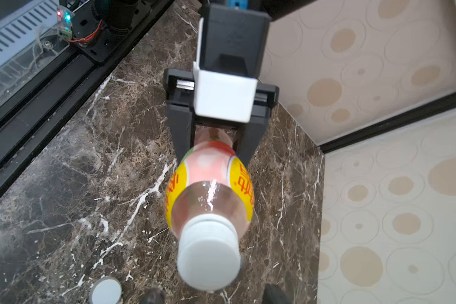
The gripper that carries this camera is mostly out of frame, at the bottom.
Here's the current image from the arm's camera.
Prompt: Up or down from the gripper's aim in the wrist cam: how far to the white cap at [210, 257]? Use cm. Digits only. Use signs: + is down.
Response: -1.6

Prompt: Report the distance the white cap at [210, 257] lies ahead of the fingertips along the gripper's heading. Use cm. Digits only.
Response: 0.7

